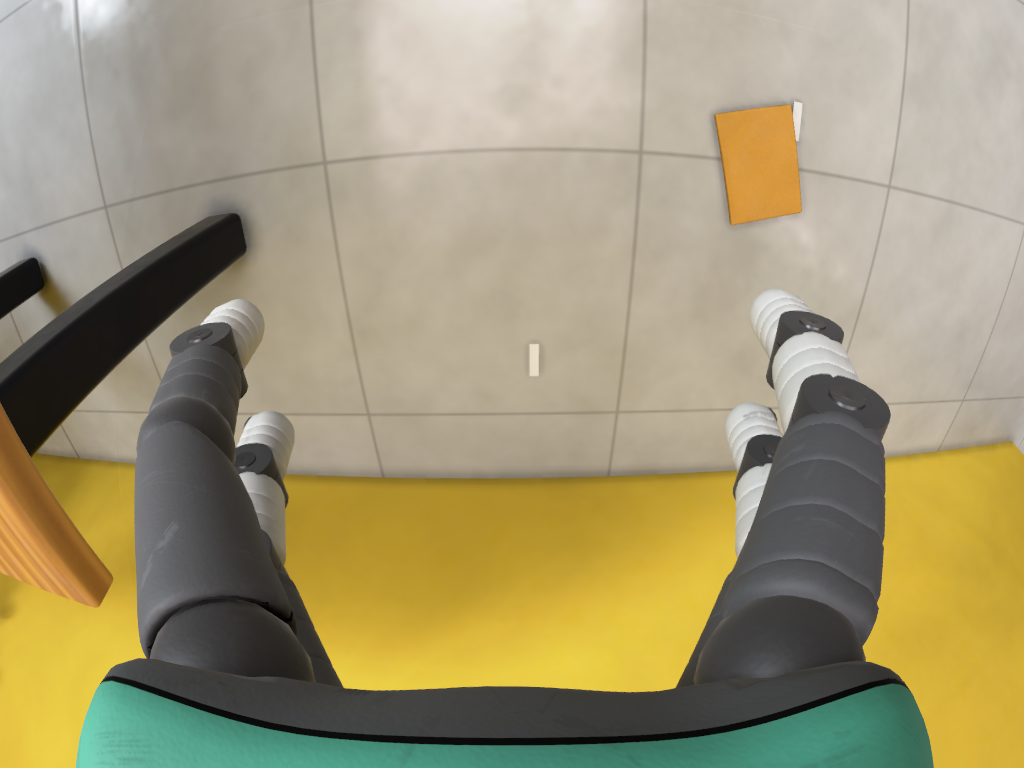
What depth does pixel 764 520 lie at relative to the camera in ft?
0.189

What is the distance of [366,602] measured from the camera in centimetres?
98.5

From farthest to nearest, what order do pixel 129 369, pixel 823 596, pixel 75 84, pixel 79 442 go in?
pixel 79 442
pixel 129 369
pixel 75 84
pixel 823 596

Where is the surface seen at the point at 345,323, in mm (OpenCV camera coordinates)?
(-363, -132, 1058)

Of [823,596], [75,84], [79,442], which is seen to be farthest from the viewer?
[79,442]

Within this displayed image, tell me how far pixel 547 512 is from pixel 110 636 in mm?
1134

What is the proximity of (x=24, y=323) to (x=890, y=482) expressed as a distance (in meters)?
2.674

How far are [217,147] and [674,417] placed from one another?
120.1cm

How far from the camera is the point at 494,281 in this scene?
1.007 meters

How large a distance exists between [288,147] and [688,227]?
0.804 meters

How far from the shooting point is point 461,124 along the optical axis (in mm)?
832

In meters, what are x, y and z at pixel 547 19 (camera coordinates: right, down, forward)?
(0.062, -0.634, 0.721)

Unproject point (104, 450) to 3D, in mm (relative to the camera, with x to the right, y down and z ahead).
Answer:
(-1364, 223, 1300)

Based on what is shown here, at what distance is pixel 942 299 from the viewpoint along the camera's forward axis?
0.988 m

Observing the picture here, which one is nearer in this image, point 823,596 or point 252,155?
point 823,596

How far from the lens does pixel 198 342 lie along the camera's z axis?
9.9 centimetres

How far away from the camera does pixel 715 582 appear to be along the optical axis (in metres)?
1.002

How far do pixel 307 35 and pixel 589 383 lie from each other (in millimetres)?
942

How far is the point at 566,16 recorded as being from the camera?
2.353 ft

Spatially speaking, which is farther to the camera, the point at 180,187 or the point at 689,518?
the point at 689,518

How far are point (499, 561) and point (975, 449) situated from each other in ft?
5.626

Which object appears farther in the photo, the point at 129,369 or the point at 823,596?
the point at 129,369

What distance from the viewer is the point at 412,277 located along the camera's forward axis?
1001 millimetres
